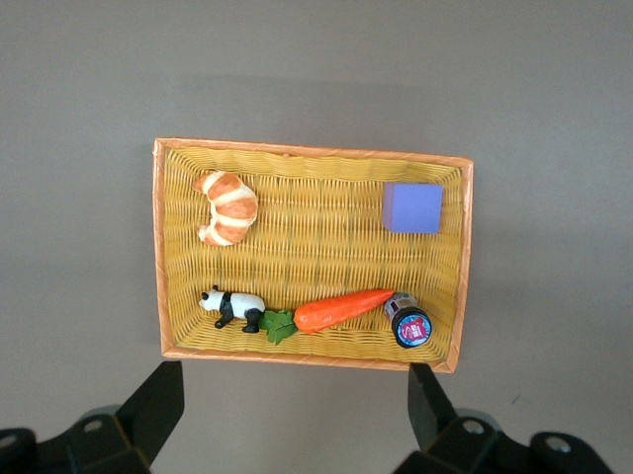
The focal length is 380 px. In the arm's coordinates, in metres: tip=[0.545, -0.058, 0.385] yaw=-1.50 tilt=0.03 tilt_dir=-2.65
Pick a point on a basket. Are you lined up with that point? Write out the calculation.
Basket: pixel (317, 242)
Going straight down, the gripper lands at: (309, 253)
Error right in the picture ≈ 0.013 m
Error up in the picture ≈ 0.016 m
Picture right, in the arm's axes = (cos(yaw), sin(yaw)) = (cos(-1.50), sin(-1.50)) = (0.071, -0.997)
Picture up, in the arm's axes = (-sin(yaw), cos(yaw)) = (0.997, 0.071)
Move = error right × picture right + error up × picture up = 0.013 × (0.071, -0.997) + 0.016 × (0.997, 0.071) = (0.017, -0.012) m
New position = tip + move = (0.545, -0.058) + (0.017, -0.012) = (0.562, -0.070) m
Length of the move = √(0.017² + (-0.012)²) = 0.021 m
Lined up (within 0.02 m)? 0.021 ≥ 0.02, so no
